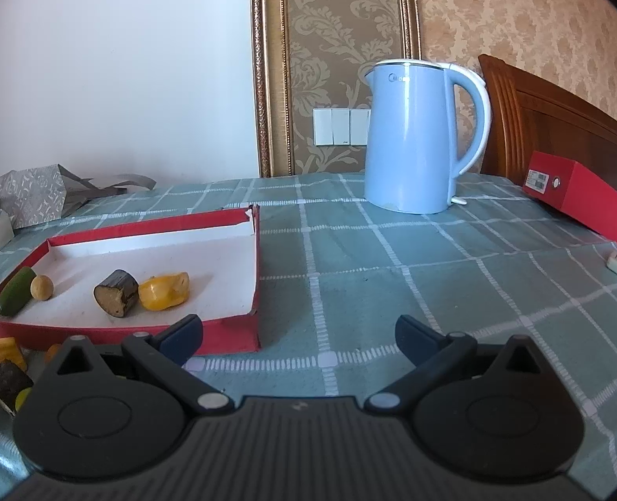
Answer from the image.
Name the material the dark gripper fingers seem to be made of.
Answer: Black plastic or rubber
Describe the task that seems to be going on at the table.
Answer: Sorting small objects into a box
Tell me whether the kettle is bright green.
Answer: No, the kettle is light blue.
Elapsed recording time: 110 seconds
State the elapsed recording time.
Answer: 110 seconds
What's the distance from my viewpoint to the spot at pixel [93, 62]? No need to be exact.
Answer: 549 mm.
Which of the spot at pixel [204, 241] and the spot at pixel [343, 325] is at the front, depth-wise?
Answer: The spot at pixel [343, 325].
